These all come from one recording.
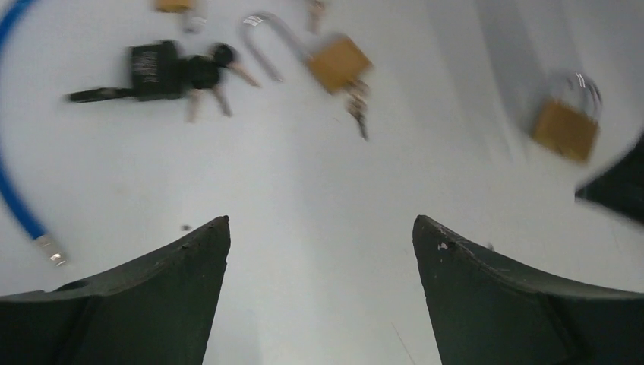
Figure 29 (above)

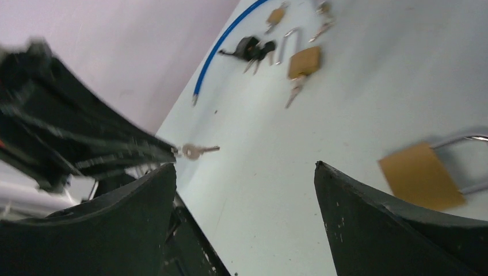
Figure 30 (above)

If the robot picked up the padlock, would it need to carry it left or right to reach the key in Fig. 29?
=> Left
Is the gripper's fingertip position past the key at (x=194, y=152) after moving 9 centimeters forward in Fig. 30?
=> Yes
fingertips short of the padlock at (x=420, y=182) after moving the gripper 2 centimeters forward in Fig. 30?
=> Yes
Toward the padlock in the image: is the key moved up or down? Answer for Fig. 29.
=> Down
